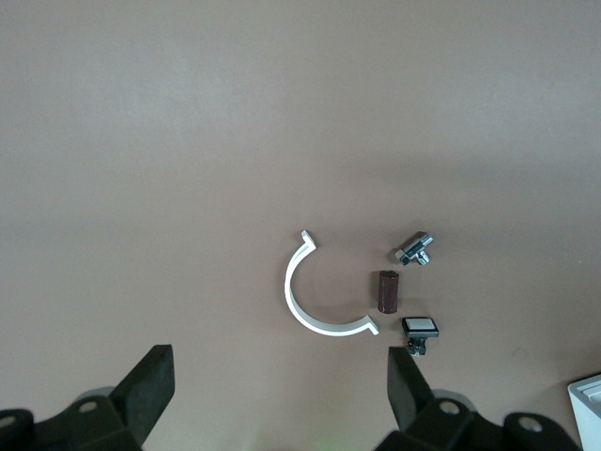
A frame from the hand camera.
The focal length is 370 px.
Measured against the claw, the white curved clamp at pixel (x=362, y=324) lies right.
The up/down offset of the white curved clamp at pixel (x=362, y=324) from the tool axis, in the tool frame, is 0.12 meters down.
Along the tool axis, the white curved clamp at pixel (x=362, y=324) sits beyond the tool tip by 0.40 meters.
